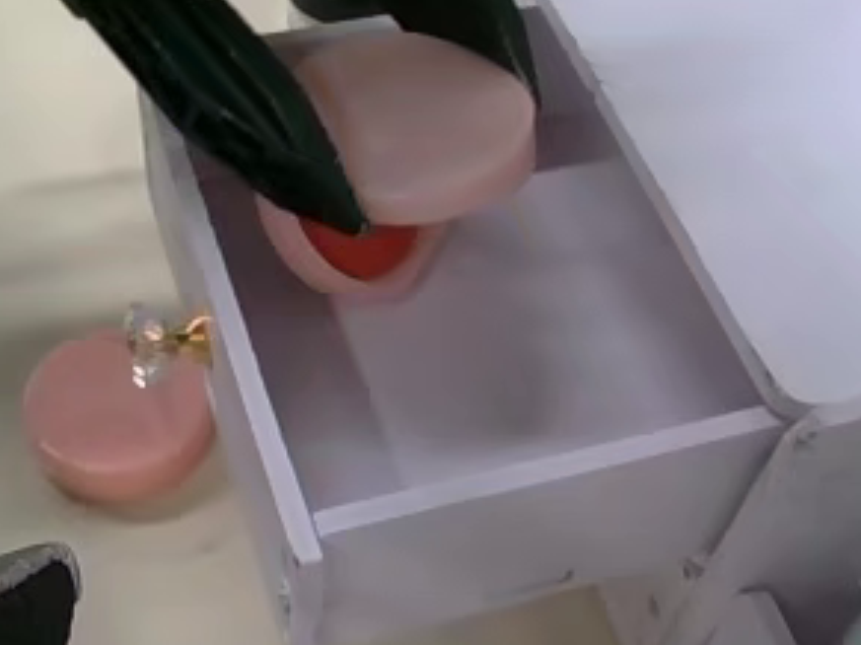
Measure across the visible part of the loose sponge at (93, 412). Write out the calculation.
True size ≈ 5.7 cm
Endpoints: (26, 385), (201, 457)
Apparent size = √((201 − 26)² + (457 − 385)²) = 189 px
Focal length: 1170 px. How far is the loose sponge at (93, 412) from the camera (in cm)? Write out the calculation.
Distance = focal length × true size / apparent size = 1170 × 5.7 / 189 = 35.3 cm
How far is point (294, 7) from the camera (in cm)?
45.5
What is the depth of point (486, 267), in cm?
28.5
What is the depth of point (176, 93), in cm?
22.7
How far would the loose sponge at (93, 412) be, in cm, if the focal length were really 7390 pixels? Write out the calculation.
Distance = focal length × true size / apparent size = 7390 × 5.7 / 189 = 222.9 cm
